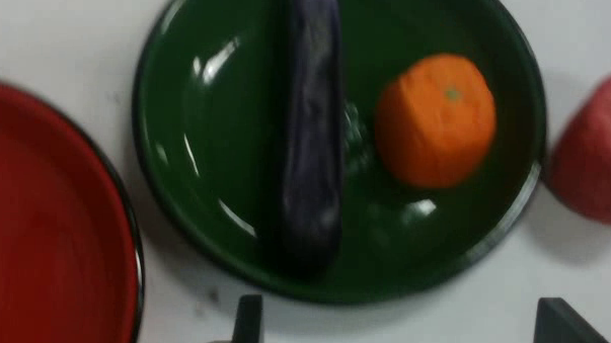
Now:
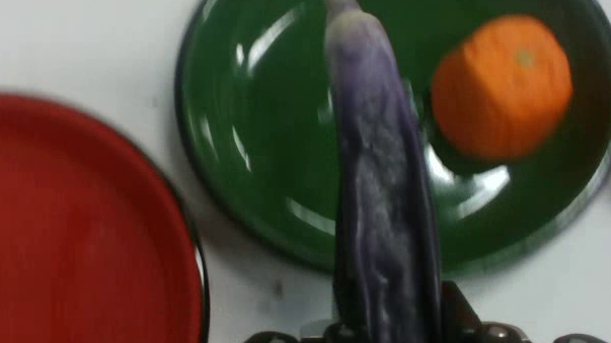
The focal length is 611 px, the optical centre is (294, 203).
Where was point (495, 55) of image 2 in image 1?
[428, 92]
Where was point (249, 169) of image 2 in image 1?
[195, 177]
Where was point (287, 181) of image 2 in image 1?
[230, 192]
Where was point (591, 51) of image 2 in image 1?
[520, 95]
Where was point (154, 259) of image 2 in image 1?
[95, 256]
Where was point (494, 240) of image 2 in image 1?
[415, 263]
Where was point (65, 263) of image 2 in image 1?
[9, 253]
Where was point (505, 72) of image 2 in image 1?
[435, 109]
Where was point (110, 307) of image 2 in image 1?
[49, 298]
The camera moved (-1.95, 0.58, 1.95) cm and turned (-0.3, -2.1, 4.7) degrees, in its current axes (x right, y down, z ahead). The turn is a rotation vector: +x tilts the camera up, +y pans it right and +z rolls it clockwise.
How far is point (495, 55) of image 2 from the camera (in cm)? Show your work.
Same point in image 1: (428, 92)
Lens distortion: small
Corrected for the turn = (428, 92) rotated by (0.3, 2.1, -4.7) degrees = (442, 76)
Parallax in x = 442 − 495 = -53 px
Pixels from centre = 442 − 294 = 148 px
Depth = (focal length × move right − pixels from centre × move ahead) / parallax = (611 × (-1.95) − 148 × 1.95) / (-53) = (-1191.45 − 288.6) / (-53) = -1480.05 / (-53) = 27.9 cm
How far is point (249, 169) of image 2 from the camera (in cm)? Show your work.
Same point in image 1: (195, 177)
Lens distortion: small
Corrected for the turn = (195, 177) rotated by (0.3, 2.1, -4.7) degrees = (216, 181)
Parallax in x = 216 − 249 = -33 px
Pixels from centre = 216 − 294 = -78 px
Depth = (focal length × move right − pixels from centre × move ahead) / parallax = (611 × (-1.95) − (-78) × 1.95) / (-33) = (-1191.45 − (-152.1)) / (-33) = -1039.35 / (-33) = 31.5 cm
